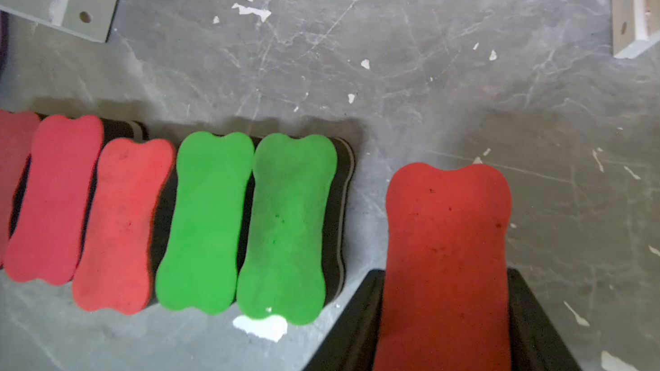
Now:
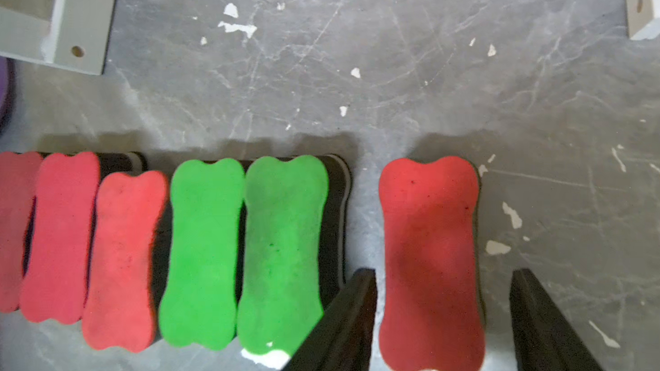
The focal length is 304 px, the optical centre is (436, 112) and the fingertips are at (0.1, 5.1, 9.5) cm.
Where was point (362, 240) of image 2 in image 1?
[361, 220]
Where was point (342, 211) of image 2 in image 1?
[344, 190]
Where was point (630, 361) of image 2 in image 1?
[597, 338]
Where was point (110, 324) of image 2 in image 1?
[104, 286]
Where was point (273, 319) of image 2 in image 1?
[274, 285]
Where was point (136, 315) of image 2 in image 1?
[132, 278]
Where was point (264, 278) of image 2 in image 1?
[268, 247]
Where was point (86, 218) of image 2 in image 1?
[85, 180]
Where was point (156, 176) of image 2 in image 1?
[164, 144]
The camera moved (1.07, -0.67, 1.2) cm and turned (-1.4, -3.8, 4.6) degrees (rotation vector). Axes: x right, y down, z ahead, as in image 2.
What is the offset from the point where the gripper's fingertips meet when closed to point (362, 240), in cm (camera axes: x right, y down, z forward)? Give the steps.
Same point in image 1: (361, 220)
Lens distortion: small
Corrected for the turn = (361, 220) rotated by (1.4, 3.8, -4.6) degrees = (391, 215)
Shift in x = 391 - 362 = 29 px
Pixels from centre = 391 - 436 = -45 px
Depth = (focal length * move right - pixels from centre * move ahead) / shift = (304 * 1.07 - (-45) * 1.2) / 29 = (325.28 - (-54)) / 29 = 379.28 / 29 = 13.1 cm
Right of the camera ≈ -3.2 cm
Down from the camera ≈ 5.2 cm
From the fingertips = (right, down, depth) - fingertips = (-3.2, 5.2, 13.1) - (0.1, 5.1, 9.5) = (-3.3, 0.1, 3.6) cm
Would closing now pinch that exact spot? no
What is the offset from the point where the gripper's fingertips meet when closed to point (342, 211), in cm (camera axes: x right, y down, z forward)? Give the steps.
Same point in image 1: (344, 190)
Lens distortion: small
Corrected for the turn = (344, 190) rotated by (1.4, 3.8, -4.6) degrees = (372, 187)
Shift in x = 372 - 342 = 30 px
Pixels from centre = 372 - 436 = -64 px
Depth = (focal length * move right - pixels from centre * move ahead) / shift = (304 * 1.07 - (-64) * 1.2) / 30 = (325.28 - (-76.8)) / 30 = 402.08 / 30 = 13.4 cm
Right of the camera ≈ -4.2 cm
Down from the camera ≈ 4.1 cm
From the fingertips = (right, down, depth) - fingertips = (-4.2, 4.1, 13.4) - (0.1, 5.1, 9.5) = (-4.3, -1.0, 3.9) cm
Would closing now pinch that exact spot? no
